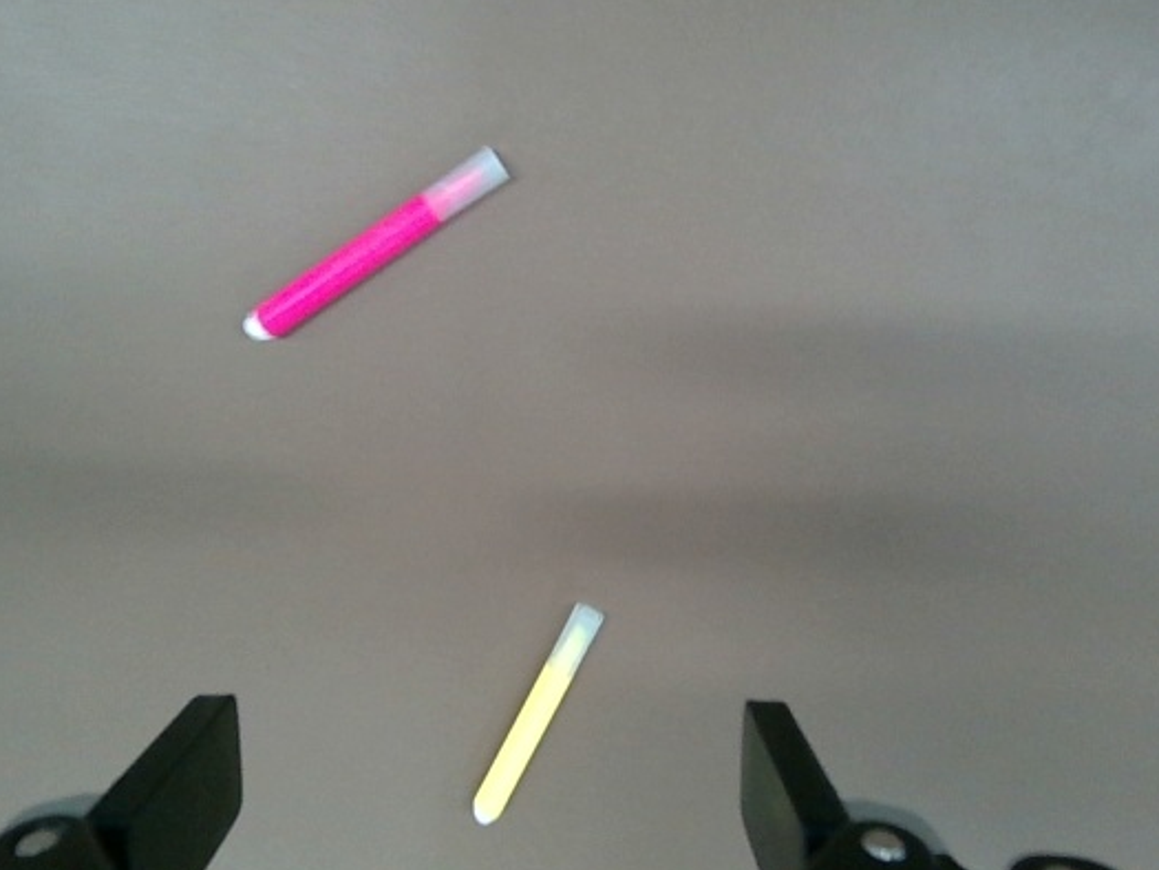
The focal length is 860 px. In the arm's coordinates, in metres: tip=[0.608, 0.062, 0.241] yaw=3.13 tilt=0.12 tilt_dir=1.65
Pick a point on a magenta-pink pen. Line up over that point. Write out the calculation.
Magenta-pink pen: at (367, 252)
Where the gripper would land: (523, 416)
Error right in the image: about -0.067 m
Error up in the image: about 0.077 m
Image right, in the arm's axes = (cos(yaw), sin(yaw)) = (cos(3.13), sin(3.13)) = (-1.000, 0.012)
Image up, in the arm's axes = (-sin(yaw), cos(yaw)) = (-0.012, -1.000)
Move = error right * image right + error up * image up = -0.067 * (-1.000, 0.012) + 0.077 * (-0.012, -1.000) = (0.066, -0.078) m
New position = tip + move = (0.608, 0.062) + (0.066, -0.078) = (0.674, -0.016) m
Distance to move = sqrt(0.066^2 + (-0.078)^2) = 0.102 m
Lined up before the move (within 0.02 m)? 0.102 >= 0.02, so no
